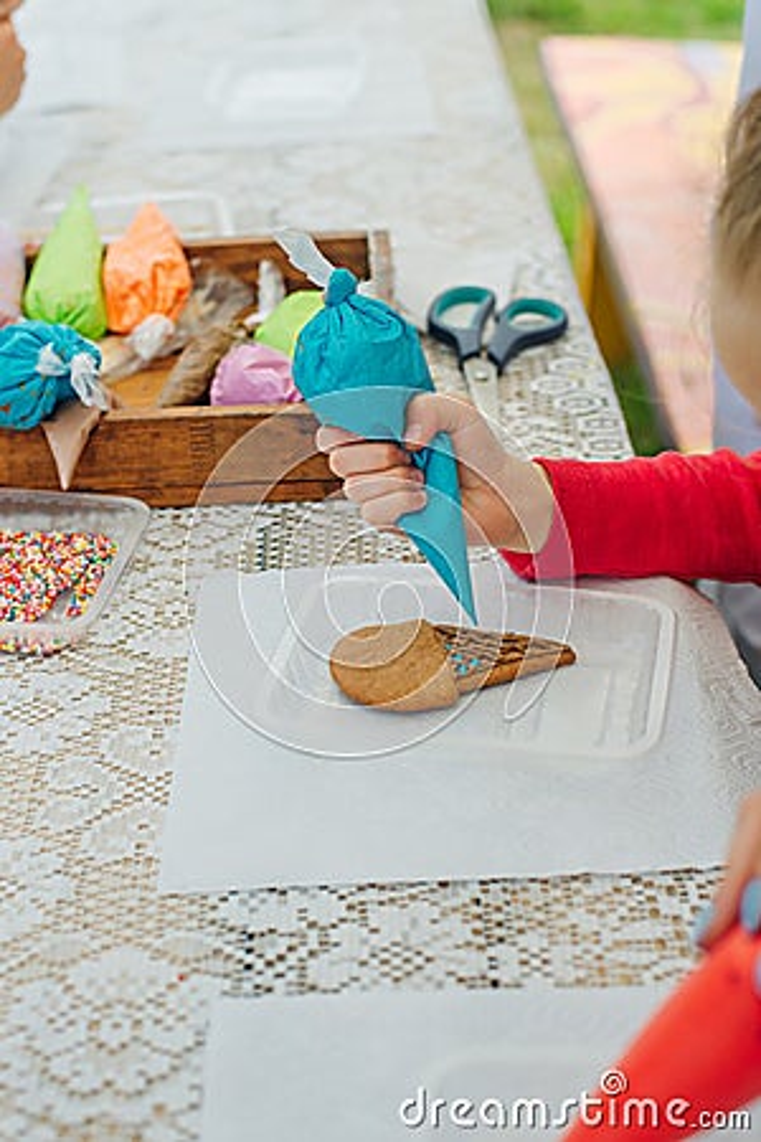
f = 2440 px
est. length of the cone-shaped cookie at pixel (435, 663) (centimeters) = 10.6
est. length of the icing bag filled with blue icing at pixel (374, 399) (centimeters) = 17.8
the black scissors at pixel (503, 338) - width (centimeters) = 7.4
the black scissors at pixel (503, 338) z distance from camera (centimeters) = 132.5
the cone-shaped cookie at pixel (435, 663) z-depth (centimeters) = 106.1
